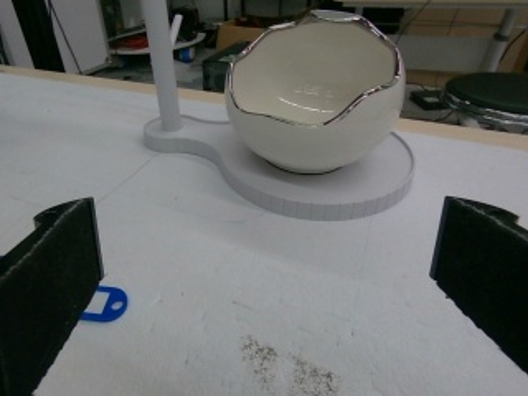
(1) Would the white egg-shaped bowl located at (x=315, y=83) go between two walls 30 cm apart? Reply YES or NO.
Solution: YES.
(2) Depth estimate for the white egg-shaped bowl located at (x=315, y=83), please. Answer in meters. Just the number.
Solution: 0.315
